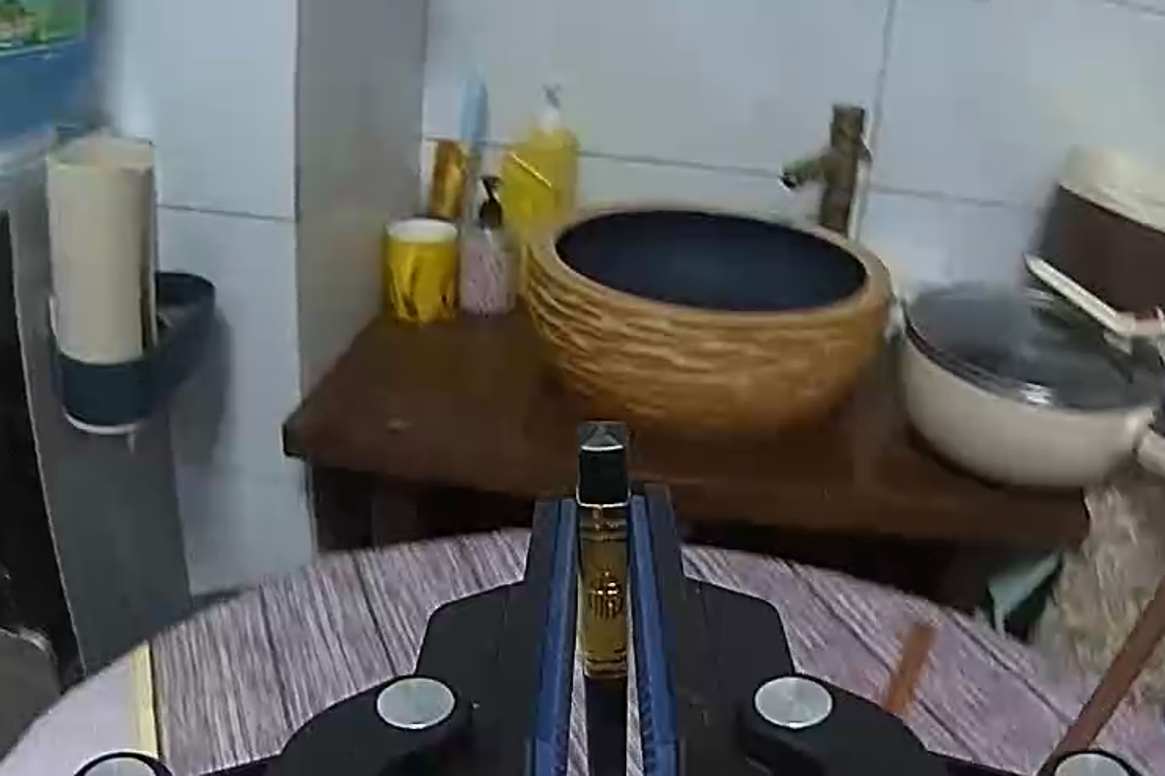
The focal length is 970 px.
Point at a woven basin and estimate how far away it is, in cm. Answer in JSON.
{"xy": [683, 319], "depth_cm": 84.4}
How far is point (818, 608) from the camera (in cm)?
68.9
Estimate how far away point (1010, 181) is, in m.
1.20
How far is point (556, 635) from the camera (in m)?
0.09
